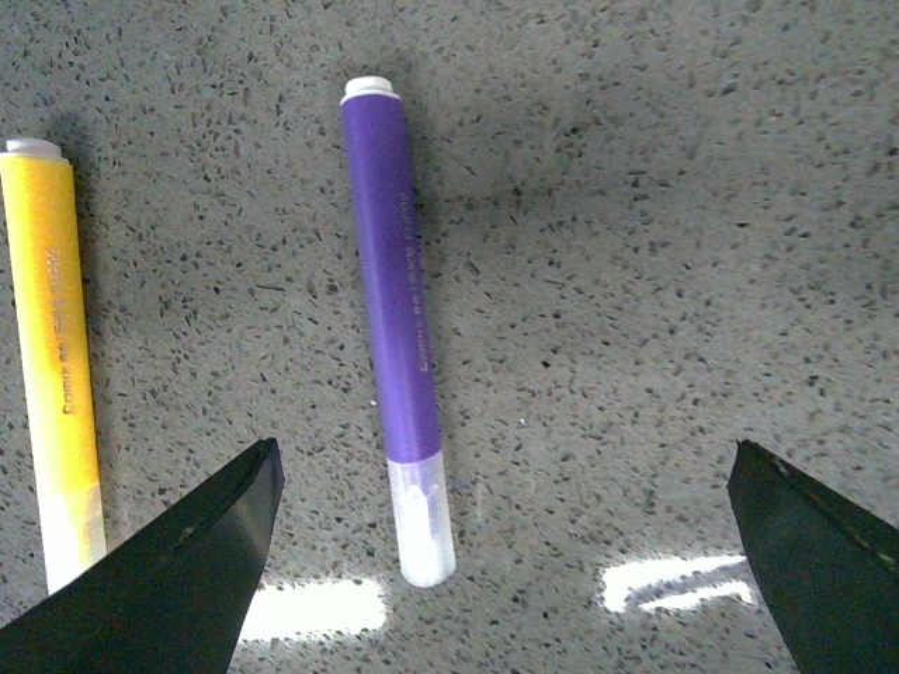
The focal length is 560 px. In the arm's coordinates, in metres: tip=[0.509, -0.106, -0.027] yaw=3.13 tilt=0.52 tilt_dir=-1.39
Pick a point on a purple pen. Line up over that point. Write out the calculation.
Purple pen: pixel (379, 162)
Going straight down, the gripper lands at: (501, 421)
Gap right in the image ≈ -0.031 m
Gap up in the image ≈ 0.066 m
Image right, in the arm's axes = (cos(yaw), sin(yaw)) = (cos(3.13), sin(3.13)) = (-1.000, 0.012)
Image up, in the arm's axes = (-sin(yaw), cos(yaw)) = (-0.012, -1.000)
Move = gap right * image right + gap up * image up = -0.031 * (-1.000, 0.012) + 0.066 * (-0.012, -1.000) = (0.030, -0.066) m
New position = tip + move = (0.509, -0.106) + (0.030, -0.066) = (0.539, -0.172) m
Length of the move = sqrt(0.030^2 + (-0.066)^2) = 0.072 m
Lined up before moving (within 0.02 m)? 0.072 >= 0.02, so no
